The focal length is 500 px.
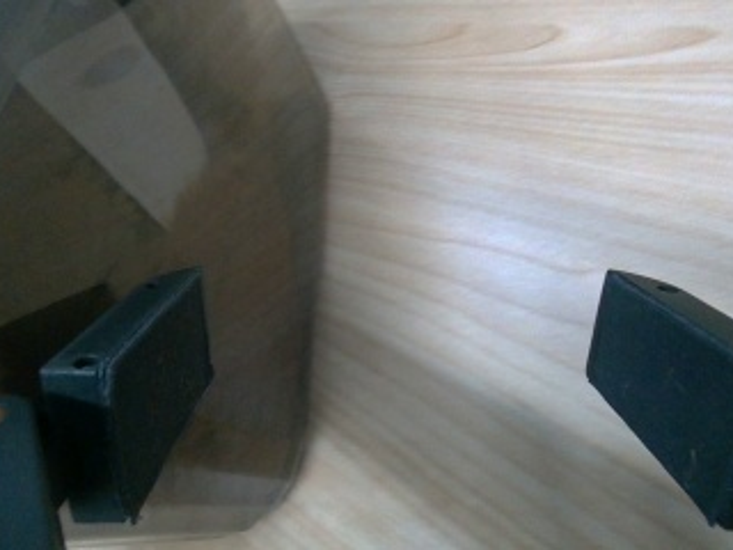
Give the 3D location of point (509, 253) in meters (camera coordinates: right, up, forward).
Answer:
(0.046, 0.007, 0.161)

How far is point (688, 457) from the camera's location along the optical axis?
0.248ft

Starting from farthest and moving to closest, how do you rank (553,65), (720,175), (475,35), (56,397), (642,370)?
(475,35), (553,65), (720,175), (642,370), (56,397)

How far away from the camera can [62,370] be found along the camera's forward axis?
0.204ft

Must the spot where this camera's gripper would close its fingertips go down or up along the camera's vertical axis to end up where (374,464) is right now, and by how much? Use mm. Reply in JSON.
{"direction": "down", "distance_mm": 50}

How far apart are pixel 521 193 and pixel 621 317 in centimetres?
8.6

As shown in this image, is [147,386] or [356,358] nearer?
[147,386]

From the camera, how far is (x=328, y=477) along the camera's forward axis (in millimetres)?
152

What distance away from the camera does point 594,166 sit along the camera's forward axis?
162mm

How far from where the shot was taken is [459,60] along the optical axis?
0.212 m

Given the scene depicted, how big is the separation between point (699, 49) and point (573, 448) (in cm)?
13.6

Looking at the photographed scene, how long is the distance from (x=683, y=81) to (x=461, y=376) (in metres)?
0.119

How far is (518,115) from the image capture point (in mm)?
185

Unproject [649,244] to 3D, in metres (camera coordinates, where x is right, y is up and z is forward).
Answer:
(0.080, 0.009, 0.144)

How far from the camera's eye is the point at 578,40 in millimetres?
189

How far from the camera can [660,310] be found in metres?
0.081

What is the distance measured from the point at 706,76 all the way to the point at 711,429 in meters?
0.136

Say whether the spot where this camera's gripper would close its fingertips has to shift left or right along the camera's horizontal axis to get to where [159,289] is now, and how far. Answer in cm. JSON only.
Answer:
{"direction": "left", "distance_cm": 4.2}

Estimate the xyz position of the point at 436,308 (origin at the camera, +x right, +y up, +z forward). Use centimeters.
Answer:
(2.2, -1.1, 16.3)

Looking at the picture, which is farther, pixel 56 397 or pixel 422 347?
pixel 422 347

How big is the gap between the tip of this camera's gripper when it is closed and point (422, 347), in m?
0.050

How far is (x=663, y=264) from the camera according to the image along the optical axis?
0.458 feet

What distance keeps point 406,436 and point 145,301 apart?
92 millimetres

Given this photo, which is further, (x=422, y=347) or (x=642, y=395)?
(x=422, y=347)

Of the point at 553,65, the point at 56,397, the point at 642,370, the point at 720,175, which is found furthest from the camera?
the point at 553,65

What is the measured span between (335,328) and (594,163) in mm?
101

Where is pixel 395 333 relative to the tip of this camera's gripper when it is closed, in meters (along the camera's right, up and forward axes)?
(0.004, -0.013, 0.052)
